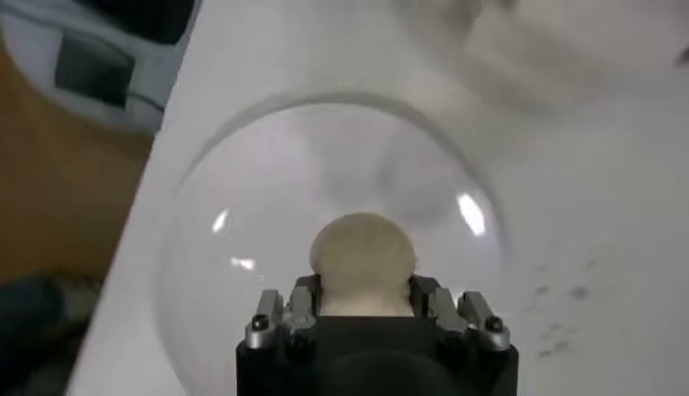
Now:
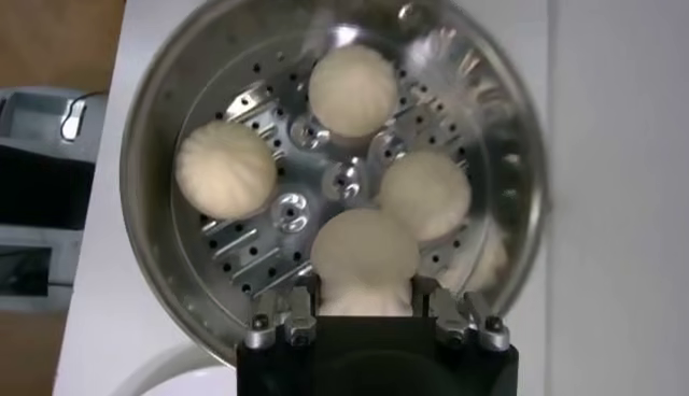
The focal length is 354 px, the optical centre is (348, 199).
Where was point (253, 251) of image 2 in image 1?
out of view
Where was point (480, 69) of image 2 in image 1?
out of view
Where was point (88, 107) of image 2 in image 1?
out of view
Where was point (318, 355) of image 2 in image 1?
on the gripper
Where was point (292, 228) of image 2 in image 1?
out of view
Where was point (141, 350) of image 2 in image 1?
[271, 82]
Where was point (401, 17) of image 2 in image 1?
out of view
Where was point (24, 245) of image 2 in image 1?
[110, 49]
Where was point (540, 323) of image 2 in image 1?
out of view
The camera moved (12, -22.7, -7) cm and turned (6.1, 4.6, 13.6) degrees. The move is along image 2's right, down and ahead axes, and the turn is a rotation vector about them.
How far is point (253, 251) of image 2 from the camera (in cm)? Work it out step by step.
In image 1: out of view, so can't triangulate
Depth ≈ 29.4 cm
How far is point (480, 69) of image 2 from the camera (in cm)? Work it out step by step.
In image 1: out of view, so can't triangulate
Depth ≈ 27.2 cm
